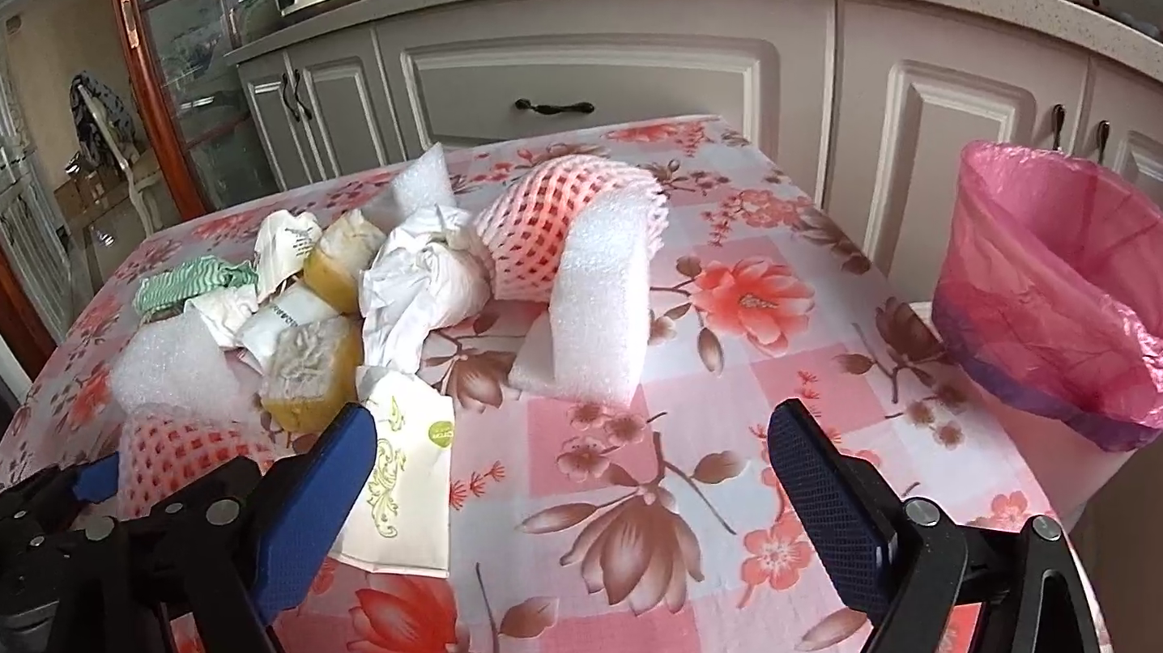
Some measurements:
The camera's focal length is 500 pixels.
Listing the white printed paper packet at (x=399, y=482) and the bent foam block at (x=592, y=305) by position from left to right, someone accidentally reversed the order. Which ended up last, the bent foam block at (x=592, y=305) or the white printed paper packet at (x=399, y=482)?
The white printed paper packet
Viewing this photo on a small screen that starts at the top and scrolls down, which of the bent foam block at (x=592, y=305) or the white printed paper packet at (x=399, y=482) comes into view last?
The white printed paper packet
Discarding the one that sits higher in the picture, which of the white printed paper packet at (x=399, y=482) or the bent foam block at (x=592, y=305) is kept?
The white printed paper packet
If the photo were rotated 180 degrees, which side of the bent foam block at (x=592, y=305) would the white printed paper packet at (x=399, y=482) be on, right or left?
Right
